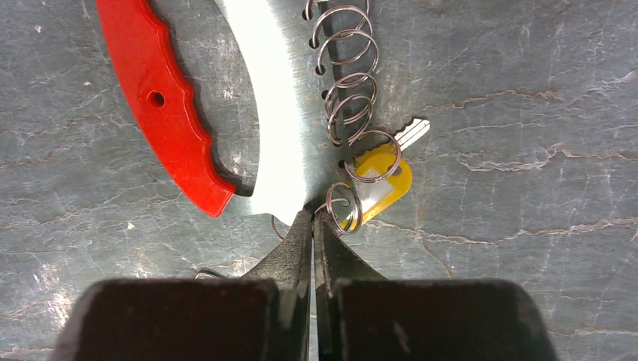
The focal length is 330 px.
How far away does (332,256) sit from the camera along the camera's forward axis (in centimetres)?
9.3

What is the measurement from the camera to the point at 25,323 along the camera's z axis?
8.26 inches

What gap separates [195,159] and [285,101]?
0.160 ft

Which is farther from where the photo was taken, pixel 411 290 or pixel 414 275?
pixel 414 275

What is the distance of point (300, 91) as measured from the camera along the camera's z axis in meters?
0.133

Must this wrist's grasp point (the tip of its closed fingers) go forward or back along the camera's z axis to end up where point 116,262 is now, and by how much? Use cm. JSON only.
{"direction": "forward", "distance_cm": 3.4}

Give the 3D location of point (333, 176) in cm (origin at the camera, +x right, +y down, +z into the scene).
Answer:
(0.7, -0.2, 14.6)

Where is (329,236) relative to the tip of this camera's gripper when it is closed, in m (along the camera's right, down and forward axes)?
(0.006, 0.001, -0.038)

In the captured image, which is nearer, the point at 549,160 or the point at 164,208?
the point at 549,160

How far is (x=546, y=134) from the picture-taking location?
13.8 cm

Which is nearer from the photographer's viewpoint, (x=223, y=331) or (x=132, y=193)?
(x=223, y=331)

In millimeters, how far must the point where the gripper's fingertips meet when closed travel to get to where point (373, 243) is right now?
38

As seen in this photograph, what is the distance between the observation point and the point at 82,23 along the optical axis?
0.431 feet

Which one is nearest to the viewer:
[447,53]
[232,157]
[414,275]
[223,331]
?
[223,331]

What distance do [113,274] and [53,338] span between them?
0.082m

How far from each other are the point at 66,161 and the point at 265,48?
11.6 centimetres

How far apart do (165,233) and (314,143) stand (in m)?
0.096

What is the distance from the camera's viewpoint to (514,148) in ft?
0.463

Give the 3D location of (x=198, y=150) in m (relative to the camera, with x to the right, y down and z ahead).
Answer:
(-0.053, -0.014, 0.143)

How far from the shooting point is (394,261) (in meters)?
0.170

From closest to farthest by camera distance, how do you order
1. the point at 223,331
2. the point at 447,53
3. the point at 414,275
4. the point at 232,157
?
the point at 223,331 → the point at 447,53 → the point at 232,157 → the point at 414,275

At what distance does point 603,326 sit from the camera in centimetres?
17.9

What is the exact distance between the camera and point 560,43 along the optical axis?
0.123 metres

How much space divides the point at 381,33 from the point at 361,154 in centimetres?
5.0

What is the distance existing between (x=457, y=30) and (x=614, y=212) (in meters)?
0.115

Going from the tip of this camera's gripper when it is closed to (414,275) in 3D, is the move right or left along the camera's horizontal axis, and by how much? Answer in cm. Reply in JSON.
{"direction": "right", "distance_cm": 5.4}

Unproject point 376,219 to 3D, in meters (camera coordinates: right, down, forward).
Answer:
(0.029, 0.019, 0.160)
